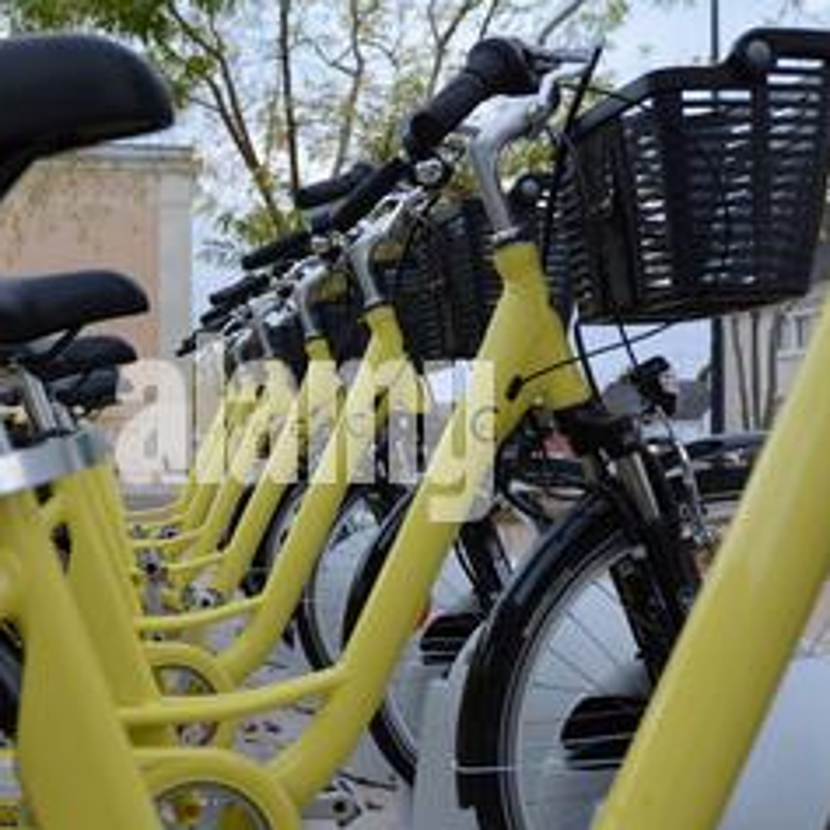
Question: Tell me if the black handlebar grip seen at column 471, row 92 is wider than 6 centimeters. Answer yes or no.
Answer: no

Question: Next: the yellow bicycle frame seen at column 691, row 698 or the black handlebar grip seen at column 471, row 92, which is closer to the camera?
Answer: yellow bicycle frame

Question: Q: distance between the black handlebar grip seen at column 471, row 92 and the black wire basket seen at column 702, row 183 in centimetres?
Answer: 22

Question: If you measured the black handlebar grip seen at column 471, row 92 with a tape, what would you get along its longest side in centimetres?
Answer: 14

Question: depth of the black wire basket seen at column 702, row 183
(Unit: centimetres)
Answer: 204

